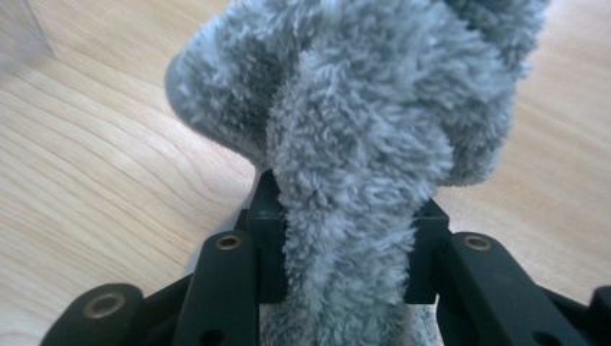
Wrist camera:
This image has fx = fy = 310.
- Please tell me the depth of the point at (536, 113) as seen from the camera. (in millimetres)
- 169 mm.
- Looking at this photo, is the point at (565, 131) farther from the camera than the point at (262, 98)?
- Yes.
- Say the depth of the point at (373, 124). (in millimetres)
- 63 mm.
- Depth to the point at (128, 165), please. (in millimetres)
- 156 mm.
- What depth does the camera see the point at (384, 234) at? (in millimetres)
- 70 mm.
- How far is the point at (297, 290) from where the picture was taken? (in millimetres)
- 76 mm.
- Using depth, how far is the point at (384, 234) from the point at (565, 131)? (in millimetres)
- 158 mm.
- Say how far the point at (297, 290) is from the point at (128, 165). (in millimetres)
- 122 mm.
